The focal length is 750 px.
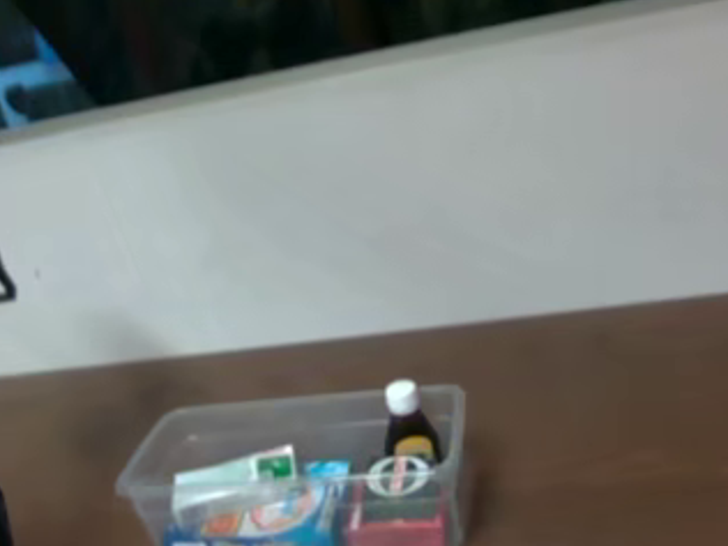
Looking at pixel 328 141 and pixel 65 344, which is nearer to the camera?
pixel 328 141

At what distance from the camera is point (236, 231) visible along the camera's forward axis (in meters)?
1.048

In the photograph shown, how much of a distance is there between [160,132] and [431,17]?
391mm

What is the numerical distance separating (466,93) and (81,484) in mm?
660

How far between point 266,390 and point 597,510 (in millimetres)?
482

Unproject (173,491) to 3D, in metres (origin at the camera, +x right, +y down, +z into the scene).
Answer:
(-0.172, 0.198, 0.679)

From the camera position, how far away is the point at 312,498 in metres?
0.654

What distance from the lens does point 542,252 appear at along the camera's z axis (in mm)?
974

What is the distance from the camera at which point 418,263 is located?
1.015 m

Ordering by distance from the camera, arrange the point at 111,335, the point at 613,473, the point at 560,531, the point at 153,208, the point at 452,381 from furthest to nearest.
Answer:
the point at 111,335
the point at 153,208
the point at 452,381
the point at 613,473
the point at 560,531

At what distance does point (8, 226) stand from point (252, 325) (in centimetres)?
39.5

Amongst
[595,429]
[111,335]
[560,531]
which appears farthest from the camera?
[111,335]

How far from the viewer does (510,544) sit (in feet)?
2.123

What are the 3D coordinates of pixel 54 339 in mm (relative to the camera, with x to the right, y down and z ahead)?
(-490, 105, 1190)

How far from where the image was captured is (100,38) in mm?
1030

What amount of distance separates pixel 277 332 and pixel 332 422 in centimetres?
35.8

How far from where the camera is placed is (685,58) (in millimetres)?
851

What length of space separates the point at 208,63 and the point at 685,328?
2.308ft

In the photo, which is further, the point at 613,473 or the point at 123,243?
the point at 123,243

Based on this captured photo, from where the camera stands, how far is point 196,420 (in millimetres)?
790

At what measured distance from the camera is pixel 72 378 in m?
1.175

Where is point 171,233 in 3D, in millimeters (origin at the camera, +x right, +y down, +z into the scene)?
(-274, -56, 1071)

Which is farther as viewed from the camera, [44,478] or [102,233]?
[102,233]
